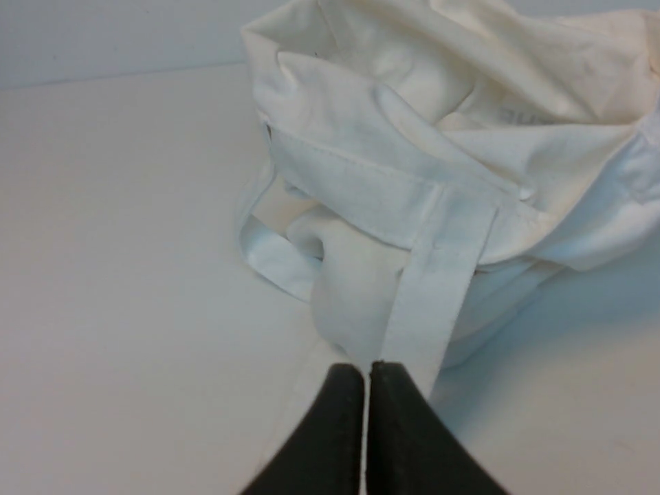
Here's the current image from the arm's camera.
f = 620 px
Q: closest to cam between pixel (29,246) and pixel (123,454)?
A: pixel (123,454)
Q: Would pixel (555,440) be farther from the viewpoint than pixel (161,278)? Return a boolean.
A: false
Q: What's the depth to pixel (306,399)?
A: 277 mm
Q: More than 500 mm between the camera and pixel (259,385)? Return a boolean.
A: false
Q: distance pixel (123,454) and pixel (306,399)
A: 80 mm
Q: What distance is there between pixel (29,246) and pixel (203,393)?
A: 169 mm
Q: Find the depth of pixel (203,393).
A: 286 mm
Q: how far apart pixel (555,440) and pixel (161,278)
A: 218 mm
